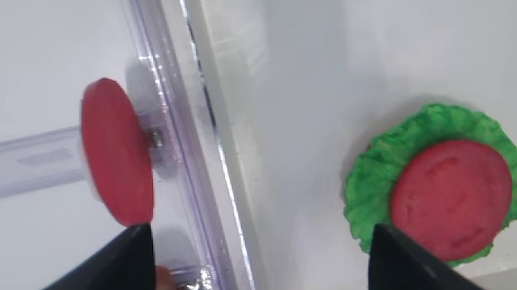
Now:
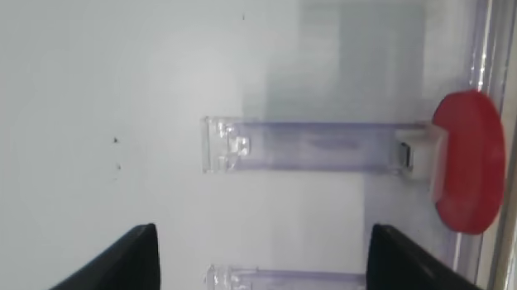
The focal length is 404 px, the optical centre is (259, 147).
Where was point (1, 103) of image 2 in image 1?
out of view
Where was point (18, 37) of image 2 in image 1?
out of view
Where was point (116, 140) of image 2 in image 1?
out of view
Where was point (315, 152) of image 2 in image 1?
[28, 170]
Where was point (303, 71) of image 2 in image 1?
out of view
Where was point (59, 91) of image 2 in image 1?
out of view
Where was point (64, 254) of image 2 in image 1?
out of view
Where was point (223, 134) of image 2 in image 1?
out of view
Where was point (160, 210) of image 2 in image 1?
out of view
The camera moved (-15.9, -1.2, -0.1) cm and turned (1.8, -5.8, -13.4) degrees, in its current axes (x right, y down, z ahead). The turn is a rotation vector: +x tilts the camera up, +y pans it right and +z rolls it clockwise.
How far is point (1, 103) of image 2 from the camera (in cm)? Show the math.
Same point in image 1: out of view, so can't triangulate
Depth by eye ~ 28.0 cm
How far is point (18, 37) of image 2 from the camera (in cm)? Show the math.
Same point in image 1: out of view, so can't triangulate
Depth by eye ~ 26.8 cm
